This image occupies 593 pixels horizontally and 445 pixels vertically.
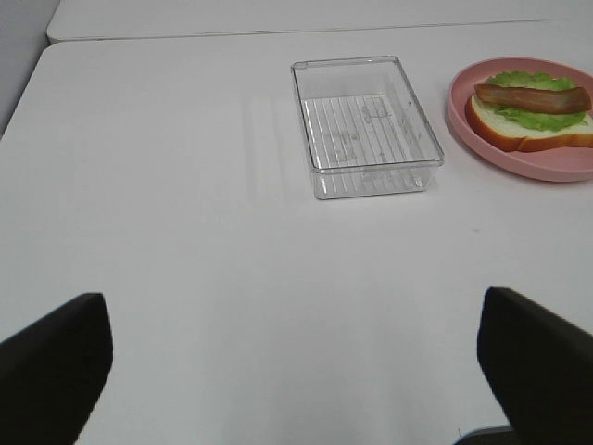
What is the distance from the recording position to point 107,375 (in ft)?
0.389

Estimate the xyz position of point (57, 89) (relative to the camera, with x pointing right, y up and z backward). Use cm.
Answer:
(-30.7, 14.7, -59.9)

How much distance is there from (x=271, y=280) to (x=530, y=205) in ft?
0.925

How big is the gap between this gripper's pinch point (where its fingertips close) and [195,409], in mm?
264

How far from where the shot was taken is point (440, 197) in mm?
485

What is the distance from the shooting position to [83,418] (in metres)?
0.106

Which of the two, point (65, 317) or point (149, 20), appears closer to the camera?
point (65, 317)

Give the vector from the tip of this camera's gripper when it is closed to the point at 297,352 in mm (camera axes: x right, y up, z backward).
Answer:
(3, -90, -251)

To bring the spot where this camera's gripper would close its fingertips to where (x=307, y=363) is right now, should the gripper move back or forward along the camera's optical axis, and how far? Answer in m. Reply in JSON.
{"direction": "forward", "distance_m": 0.245}

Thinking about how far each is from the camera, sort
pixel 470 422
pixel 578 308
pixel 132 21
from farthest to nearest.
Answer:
pixel 132 21
pixel 578 308
pixel 470 422

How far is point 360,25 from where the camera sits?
28.16 inches

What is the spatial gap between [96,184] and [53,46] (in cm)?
30.2

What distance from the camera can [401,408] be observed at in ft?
1.133

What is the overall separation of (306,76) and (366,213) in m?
0.207

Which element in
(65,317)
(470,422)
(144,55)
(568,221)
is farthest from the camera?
(144,55)

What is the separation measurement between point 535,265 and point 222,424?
1.015ft

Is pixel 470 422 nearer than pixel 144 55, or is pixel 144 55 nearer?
pixel 470 422

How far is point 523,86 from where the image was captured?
56.1 centimetres

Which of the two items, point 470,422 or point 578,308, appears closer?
point 470,422

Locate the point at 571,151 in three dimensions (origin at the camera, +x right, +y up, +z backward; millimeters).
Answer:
(315, 58, -526)

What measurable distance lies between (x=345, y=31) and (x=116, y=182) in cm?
41.7

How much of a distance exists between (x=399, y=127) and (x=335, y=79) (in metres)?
0.103

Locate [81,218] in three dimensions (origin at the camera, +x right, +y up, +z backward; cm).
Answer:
(-21.3, -1.6, -46.0)

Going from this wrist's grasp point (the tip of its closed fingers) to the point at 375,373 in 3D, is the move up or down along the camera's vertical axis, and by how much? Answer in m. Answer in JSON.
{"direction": "down", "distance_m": 0.103}

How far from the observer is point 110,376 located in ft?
1.175

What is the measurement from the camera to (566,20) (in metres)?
0.726

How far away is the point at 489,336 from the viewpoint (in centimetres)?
11.6
